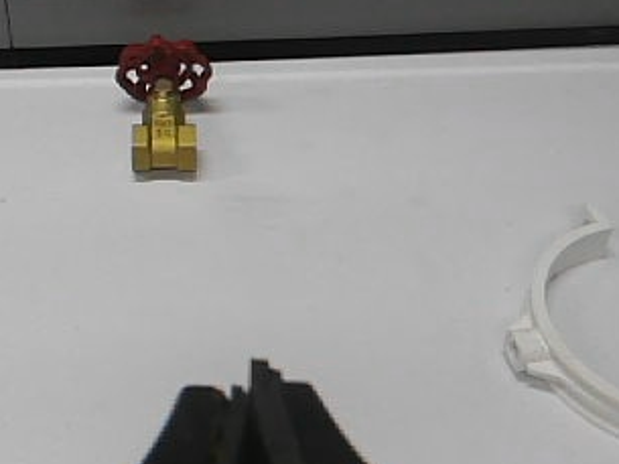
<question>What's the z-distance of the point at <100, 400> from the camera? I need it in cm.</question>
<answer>41.3 centimetres, roughly.</answer>
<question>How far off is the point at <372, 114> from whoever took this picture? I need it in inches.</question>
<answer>22.5 inches from the camera.</answer>
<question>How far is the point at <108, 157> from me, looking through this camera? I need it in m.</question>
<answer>Depth: 0.528 metres.</answer>
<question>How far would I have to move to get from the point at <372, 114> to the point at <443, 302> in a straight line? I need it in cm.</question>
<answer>About 14.5 centimetres, straight-line.</answer>
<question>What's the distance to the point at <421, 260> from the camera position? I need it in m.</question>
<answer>0.488 metres from the camera.</answer>
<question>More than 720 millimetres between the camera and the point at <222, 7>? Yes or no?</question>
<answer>No.</answer>
